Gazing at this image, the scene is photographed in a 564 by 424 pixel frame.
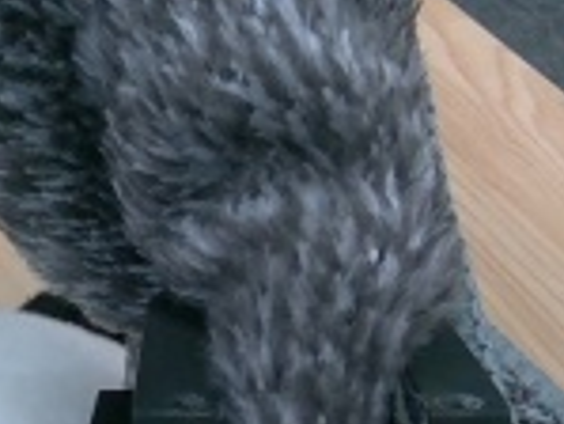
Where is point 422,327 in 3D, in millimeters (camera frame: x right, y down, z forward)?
(14, 11, 81)

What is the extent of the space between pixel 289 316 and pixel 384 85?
0.024 meters

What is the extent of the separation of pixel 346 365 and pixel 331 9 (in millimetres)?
34

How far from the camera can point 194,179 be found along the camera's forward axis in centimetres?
8.3

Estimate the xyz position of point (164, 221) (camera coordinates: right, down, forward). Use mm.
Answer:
(-12, 1, 84)

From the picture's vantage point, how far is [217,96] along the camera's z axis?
0.261 feet

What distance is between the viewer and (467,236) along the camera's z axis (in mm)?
313

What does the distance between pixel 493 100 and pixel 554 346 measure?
0.364 ft

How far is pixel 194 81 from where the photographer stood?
8.0cm

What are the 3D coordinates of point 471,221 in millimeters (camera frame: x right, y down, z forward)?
(70, 4, 317)

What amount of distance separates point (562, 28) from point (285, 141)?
4.361ft

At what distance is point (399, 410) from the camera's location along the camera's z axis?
7.7 centimetres

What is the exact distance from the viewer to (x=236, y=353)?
0.078m

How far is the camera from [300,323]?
7.7 centimetres

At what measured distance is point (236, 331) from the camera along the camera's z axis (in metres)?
0.079

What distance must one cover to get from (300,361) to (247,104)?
0.98 inches

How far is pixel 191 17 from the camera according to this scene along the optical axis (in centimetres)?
8.0
